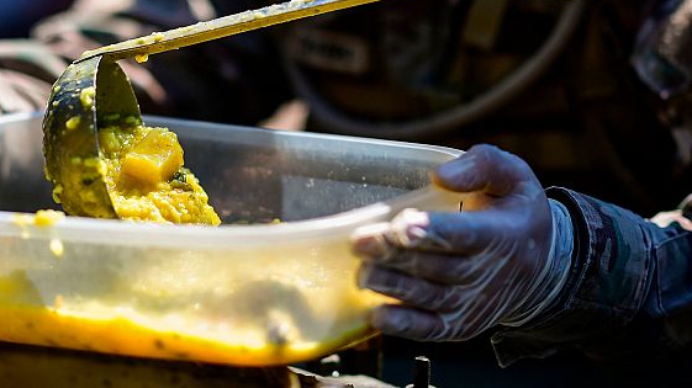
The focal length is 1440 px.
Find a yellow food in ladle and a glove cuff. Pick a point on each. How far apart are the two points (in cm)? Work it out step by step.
Yellow food in ladle: at (143, 177), depth ≈ 84.6 cm
Glove cuff: at (550, 269), depth ≈ 84.8 cm
Gap across the image ≈ 24.6 cm
Depth gap = 84.8 - 84.6 = 0.2 cm
Straight-line distance = √(gap across the image² + depth gap²) = √(24.6² + 0.2²) = 24.6 cm
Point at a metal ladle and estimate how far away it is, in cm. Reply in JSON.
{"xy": [80, 129], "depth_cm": 82.8}
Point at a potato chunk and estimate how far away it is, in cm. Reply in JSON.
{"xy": [153, 157], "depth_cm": 85.9}
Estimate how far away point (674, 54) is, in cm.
106.8
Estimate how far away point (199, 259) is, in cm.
74.6
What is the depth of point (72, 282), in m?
0.770
